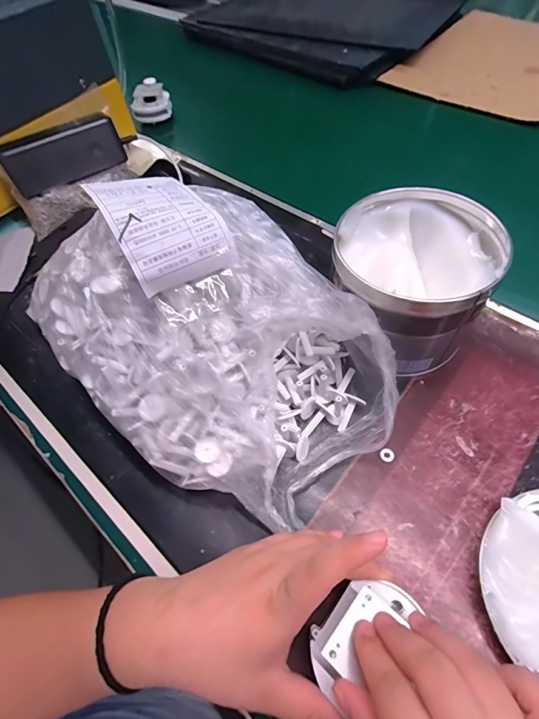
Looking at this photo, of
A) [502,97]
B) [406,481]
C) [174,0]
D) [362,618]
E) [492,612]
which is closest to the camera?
[362,618]

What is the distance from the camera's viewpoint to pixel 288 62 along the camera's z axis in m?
0.66

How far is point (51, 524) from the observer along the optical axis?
1336 mm

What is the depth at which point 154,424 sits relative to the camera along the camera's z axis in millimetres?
268

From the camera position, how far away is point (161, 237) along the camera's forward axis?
247mm

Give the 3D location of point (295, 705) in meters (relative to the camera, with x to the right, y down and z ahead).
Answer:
(0.014, 0.182, 0.190)

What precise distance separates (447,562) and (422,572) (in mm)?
19

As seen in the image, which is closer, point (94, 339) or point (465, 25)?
point (94, 339)

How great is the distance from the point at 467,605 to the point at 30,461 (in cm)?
144.0

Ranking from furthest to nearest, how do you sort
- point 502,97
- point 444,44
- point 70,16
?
point 444,44, point 502,97, point 70,16

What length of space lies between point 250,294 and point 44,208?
0.31 m

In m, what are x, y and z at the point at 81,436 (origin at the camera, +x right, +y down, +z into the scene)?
(-0.165, 0.068, 0.318)

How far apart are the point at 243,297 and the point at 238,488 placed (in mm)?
139

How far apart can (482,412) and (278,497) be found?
0.18 m

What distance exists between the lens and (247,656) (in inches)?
7.34

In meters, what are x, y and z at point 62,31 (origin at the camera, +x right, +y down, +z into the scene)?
(-0.262, -0.413, 0.457)

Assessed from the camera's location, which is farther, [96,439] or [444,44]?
[444,44]

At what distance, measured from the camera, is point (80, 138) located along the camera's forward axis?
0.41 m

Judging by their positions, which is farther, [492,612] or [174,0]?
[174,0]

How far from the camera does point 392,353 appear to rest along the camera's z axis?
0.870 ft

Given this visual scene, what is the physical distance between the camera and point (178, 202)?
26.2 cm

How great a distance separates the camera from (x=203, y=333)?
10.35 inches

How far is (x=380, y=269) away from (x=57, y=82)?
0.59 metres
